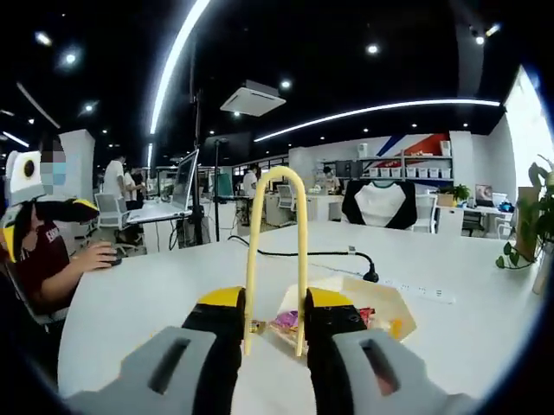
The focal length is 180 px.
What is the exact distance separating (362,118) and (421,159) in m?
1.92

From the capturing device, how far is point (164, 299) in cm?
26.3

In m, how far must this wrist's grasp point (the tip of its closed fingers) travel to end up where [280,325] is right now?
0.11

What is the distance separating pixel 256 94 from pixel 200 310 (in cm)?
315.0

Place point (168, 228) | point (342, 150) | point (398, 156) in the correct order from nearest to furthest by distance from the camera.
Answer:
point (168, 228) < point (398, 156) < point (342, 150)

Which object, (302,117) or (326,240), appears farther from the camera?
(302,117)

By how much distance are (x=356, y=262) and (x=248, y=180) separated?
3888 mm

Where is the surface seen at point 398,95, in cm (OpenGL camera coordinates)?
(250.6, 225.5, -253.3)

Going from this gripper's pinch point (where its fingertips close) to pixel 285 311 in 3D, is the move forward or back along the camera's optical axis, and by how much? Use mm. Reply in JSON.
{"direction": "forward", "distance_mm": 102}

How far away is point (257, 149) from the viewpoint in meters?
5.81

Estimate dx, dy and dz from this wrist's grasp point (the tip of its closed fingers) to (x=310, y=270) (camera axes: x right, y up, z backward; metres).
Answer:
(0.075, -0.103, -0.297)

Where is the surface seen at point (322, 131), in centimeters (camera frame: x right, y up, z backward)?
(146.3, 231.3, -517.6)

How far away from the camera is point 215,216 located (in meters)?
1.86

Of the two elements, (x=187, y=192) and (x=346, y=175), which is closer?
(x=187, y=192)

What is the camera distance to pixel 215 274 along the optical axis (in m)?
0.40

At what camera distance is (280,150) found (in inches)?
236.12

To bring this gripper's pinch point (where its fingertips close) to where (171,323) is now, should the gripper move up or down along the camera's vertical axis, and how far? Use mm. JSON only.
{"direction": "down", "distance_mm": 128}

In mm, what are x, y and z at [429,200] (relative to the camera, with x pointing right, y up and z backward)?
(1792, 71, -1541)

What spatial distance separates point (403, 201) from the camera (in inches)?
32.03

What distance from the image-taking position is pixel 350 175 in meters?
3.61

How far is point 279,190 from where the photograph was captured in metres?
4.00

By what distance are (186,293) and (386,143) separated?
223.33 inches

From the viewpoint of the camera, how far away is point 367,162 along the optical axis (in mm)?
4740

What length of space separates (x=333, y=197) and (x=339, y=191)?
92.9 centimetres

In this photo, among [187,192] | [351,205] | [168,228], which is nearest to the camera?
[187,192]

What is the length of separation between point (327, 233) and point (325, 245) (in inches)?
6.51

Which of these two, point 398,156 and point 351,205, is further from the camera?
point 398,156
